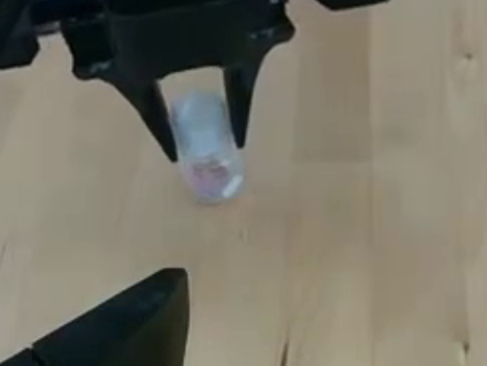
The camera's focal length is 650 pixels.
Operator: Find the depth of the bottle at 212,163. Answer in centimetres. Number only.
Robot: 34.7
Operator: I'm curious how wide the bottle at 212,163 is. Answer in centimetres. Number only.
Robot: 3.0
